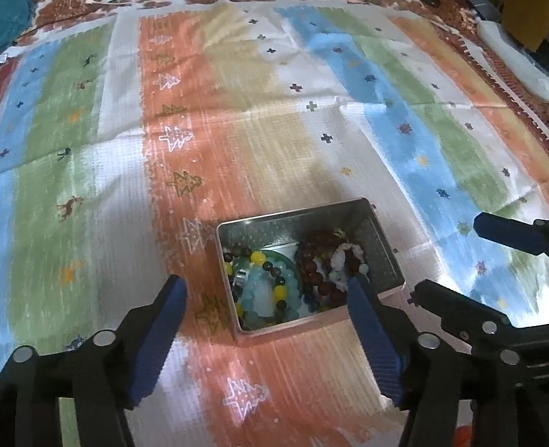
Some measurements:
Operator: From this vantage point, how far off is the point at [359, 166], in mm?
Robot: It's about 367 mm away.
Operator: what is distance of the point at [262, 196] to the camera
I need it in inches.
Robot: I'd say 13.1 in.
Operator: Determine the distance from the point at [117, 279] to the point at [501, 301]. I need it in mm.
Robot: 447 mm
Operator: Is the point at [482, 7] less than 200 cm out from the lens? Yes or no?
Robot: yes
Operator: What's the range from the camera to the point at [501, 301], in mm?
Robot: Depth: 302 mm.
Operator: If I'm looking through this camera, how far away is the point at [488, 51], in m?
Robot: The camera is 0.720 m from the point at [488, 51].
